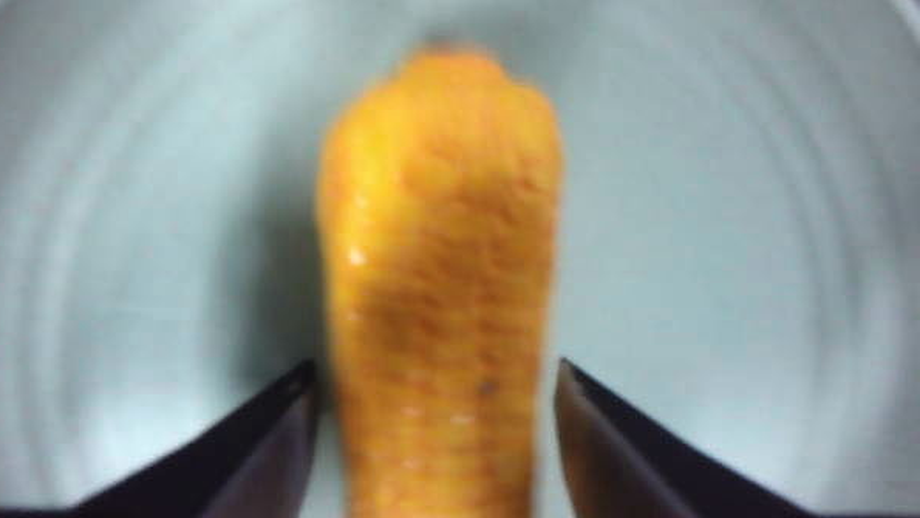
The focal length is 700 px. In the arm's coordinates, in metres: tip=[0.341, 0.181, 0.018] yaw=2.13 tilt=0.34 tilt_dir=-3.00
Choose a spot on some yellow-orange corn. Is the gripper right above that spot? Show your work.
Yellow-orange corn: pixel (442, 339)
Where the gripper would land: (437, 378)
Error right in the picture ≈ -0.004 m
Error up in the picture ≈ 0.013 m
Picture right, in the arm's axes = (cos(yaw), sin(yaw)) = (cos(2.13), sin(2.13)) = (-0.531, 0.848)
Picture up, in the arm's axes = (-sin(yaw), cos(yaw)) = (-0.848, -0.531)
Move = error right × picture right + error up × picture up = -0.004 × (-0.531, 0.848) + 0.013 × (-0.848, -0.531) = (-0.009, -0.010) m
Target = tip + move = (0.341, 0.181) + (-0.009, -0.010) = (0.332, 0.171) m
Length of the move = √((-0.009)² + (-0.010)²) = 0.013 m
Lined up (within 0.02 m)? 0.013 < 0.02, so yes
